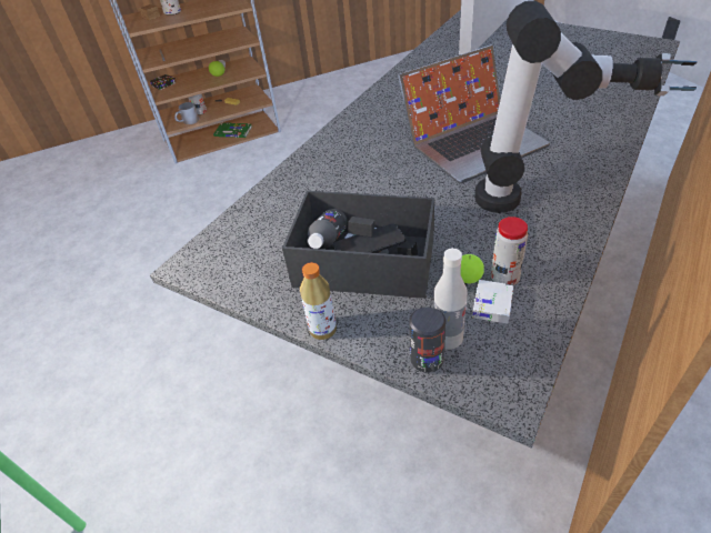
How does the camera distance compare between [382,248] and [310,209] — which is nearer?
[382,248]

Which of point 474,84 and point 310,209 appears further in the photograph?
point 474,84

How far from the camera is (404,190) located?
142.6 cm

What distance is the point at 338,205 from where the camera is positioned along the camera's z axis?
126.5 centimetres

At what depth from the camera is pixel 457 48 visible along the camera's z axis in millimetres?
2050

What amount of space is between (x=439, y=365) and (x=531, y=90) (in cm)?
62.3

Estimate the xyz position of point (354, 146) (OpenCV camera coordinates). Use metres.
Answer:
(-0.001, -0.362, 1.602)

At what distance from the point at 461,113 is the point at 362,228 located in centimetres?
63.5

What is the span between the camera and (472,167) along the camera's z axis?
1.457m

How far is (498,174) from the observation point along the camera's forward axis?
1.253 m

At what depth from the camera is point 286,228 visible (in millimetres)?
1354

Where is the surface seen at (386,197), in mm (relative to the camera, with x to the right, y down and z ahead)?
(70, -159, 1218)

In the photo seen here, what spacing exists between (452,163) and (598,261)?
1.627ft

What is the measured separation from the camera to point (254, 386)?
5.766ft

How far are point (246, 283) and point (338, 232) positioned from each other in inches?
9.37

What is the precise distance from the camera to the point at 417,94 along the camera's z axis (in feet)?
4.965

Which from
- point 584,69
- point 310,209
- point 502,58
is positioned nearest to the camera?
point 584,69
